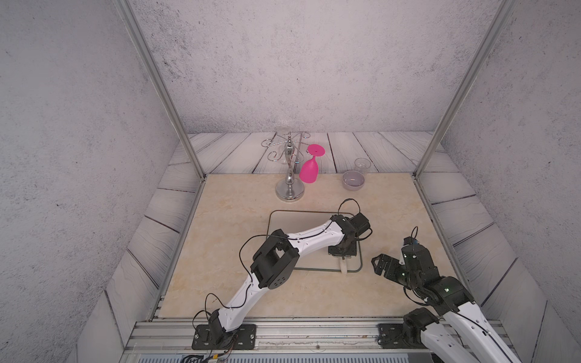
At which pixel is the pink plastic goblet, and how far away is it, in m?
(309, 173), 1.035 m
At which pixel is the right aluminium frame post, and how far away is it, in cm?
(472, 82), 87.7 cm
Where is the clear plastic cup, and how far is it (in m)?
(363, 164), 1.217 m
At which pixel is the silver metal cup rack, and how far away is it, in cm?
(290, 188), 115.2 cm
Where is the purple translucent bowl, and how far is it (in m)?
(352, 180), 1.167 m
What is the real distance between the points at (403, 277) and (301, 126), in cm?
73.8
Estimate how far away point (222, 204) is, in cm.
111.5
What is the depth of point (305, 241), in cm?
58.6
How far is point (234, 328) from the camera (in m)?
0.639
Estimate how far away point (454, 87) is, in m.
0.920
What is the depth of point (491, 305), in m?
0.807
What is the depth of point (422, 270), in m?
0.573
